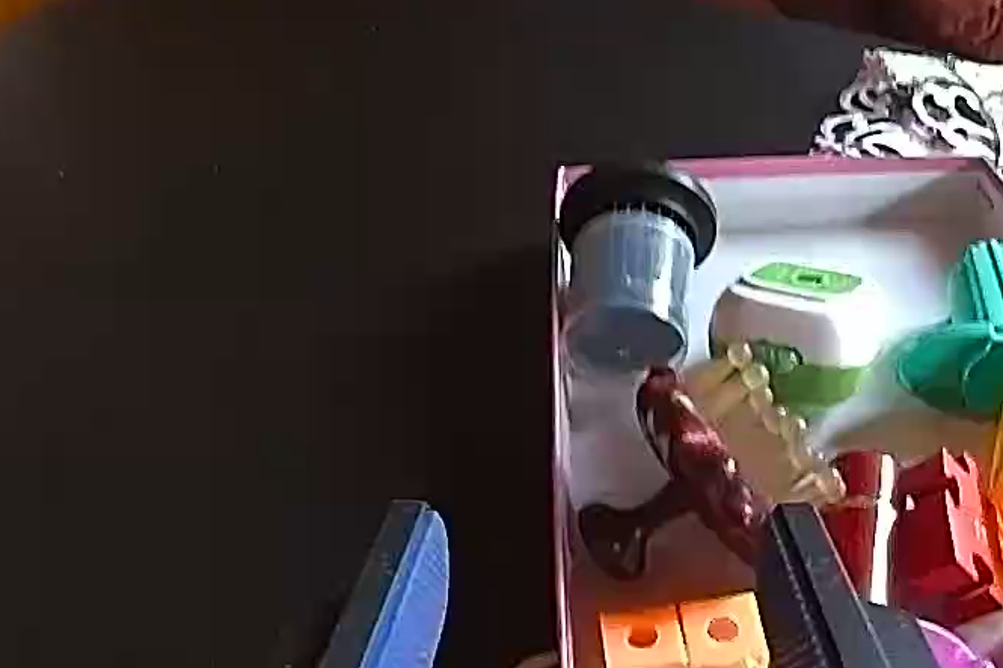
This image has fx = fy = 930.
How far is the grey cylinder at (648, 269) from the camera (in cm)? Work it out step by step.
Actual span ~ 4.3 cm
Edges: (569, 269), (697, 269)
Span in pixels = 697 - 569 = 128 px
Depth = focal length * actual span / span in pixels = 930 * 4.3 / 128 = 31.2 cm
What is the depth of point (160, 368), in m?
0.33
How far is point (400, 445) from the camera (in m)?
0.30
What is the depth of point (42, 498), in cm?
28.1
